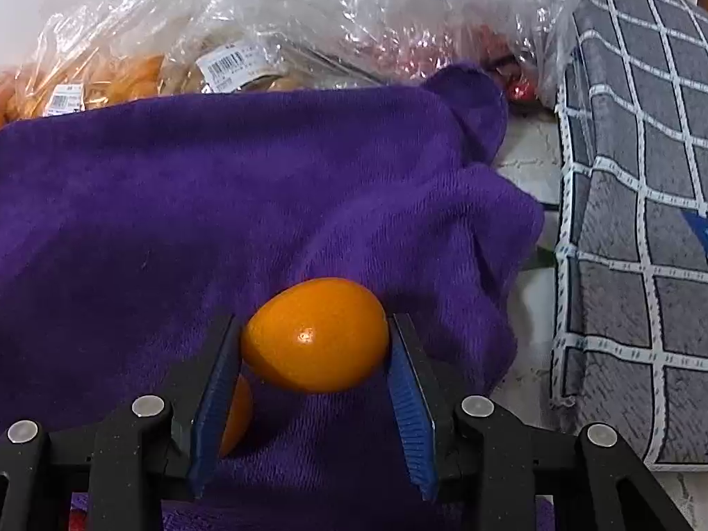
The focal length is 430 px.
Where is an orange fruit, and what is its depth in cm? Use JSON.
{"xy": [317, 337], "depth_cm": 10.2}
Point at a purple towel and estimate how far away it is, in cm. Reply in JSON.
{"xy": [105, 230], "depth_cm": 21.9}
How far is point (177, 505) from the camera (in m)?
0.09
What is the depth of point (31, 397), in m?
0.15
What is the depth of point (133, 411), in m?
0.07
